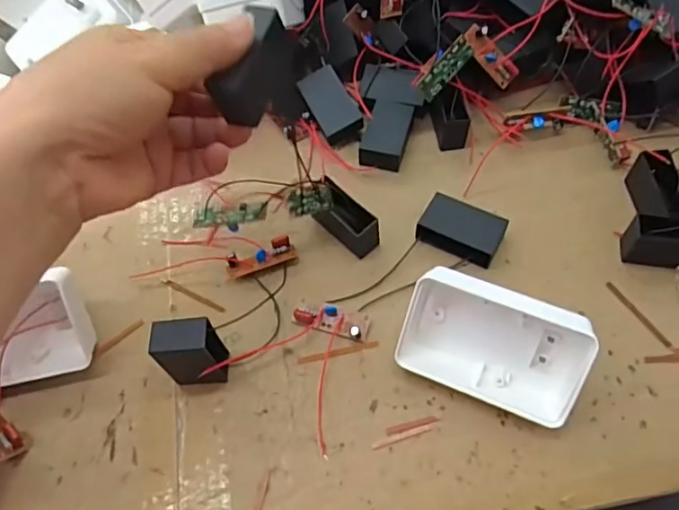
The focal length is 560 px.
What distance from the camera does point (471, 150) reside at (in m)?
0.39

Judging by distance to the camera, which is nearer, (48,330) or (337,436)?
(337,436)

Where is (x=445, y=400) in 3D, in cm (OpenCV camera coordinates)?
(5.8, 7.9, 30.2)

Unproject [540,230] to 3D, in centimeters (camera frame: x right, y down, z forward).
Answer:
(12.8, -1.6, 35.7)

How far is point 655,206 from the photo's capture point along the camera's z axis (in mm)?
331

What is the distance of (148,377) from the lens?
317mm

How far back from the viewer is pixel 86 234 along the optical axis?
371 millimetres

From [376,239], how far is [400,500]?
0.15 m

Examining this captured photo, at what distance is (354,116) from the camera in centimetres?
38.9

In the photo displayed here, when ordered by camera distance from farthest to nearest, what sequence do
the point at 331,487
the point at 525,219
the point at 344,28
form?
the point at 344,28 → the point at 525,219 → the point at 331,487

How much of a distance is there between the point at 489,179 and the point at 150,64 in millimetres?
236

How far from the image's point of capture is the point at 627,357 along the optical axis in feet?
1.01

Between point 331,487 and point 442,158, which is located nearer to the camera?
point 331,487

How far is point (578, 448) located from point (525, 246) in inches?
4.86

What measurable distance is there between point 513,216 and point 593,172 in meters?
0.07

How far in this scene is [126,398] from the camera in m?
0.31

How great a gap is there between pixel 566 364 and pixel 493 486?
0.07 m

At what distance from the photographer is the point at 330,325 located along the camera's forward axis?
1.069 ft

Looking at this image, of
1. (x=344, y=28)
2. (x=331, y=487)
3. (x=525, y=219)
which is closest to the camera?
(x=331, y=487)

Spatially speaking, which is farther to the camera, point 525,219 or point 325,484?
point 525,219

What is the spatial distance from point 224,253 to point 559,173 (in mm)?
229

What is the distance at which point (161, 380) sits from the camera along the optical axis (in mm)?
317

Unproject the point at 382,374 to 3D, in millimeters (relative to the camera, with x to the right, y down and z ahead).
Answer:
(24, 67, 312)
